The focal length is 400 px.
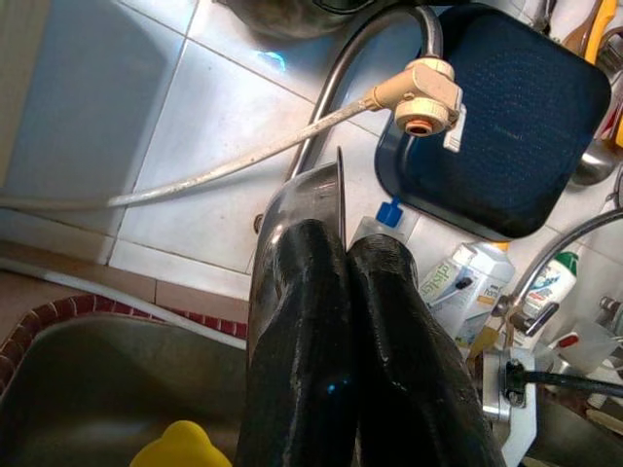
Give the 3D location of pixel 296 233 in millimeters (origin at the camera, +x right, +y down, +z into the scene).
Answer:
(-4, 0, 95)

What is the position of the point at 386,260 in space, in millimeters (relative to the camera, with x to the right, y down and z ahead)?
(16, 6, 84)

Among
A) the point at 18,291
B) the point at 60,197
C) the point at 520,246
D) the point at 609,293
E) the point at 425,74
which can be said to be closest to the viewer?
the point at 425,74

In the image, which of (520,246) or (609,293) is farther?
(609,293)

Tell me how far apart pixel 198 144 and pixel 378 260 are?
0.409m

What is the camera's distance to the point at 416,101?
289 millimetres

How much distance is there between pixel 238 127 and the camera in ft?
1.506

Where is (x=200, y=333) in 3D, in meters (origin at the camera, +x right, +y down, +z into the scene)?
(-0.123, 0.107, 0.424)

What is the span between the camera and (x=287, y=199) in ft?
0.480

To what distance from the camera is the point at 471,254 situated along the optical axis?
58.5 centimetres

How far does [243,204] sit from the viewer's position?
493 mm

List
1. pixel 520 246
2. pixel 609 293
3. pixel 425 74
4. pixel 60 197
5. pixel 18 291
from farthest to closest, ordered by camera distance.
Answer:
pixel 609 293, pixel 520 246, pixel 60 197, pixel 18 291, pixel 425 74

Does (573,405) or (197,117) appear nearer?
(197,117)

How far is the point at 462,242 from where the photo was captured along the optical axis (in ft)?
2.043

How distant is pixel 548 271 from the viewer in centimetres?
66.3

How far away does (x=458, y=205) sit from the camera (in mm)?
541

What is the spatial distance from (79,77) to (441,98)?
1.150 feet

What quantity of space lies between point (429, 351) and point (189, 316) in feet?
1.345

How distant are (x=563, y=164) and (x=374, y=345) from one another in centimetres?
58.4

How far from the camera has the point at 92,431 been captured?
0.398m

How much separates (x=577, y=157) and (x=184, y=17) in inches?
20.70

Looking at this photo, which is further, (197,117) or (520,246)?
(520,246)

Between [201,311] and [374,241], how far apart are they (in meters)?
0.400
